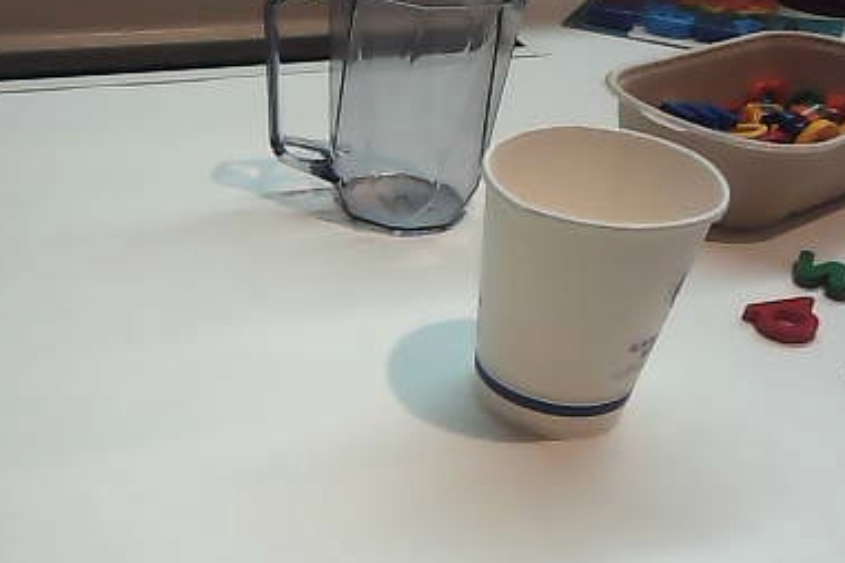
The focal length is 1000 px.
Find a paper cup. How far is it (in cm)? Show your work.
Position in the image: (582, 340)
Edge pixels: (595, 433), (608, 129)
Size in pixels = sqrt((608 - 595)**2 + (433 - 129)**2) = 304 px
True size ~ 10.1 cm
Distance = focal length * true size / size in pixels = 1000 * 10.1 / 304 = 33.2 cm
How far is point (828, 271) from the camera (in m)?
0.428
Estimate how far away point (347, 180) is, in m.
0.449
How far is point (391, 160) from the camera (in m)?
0.433
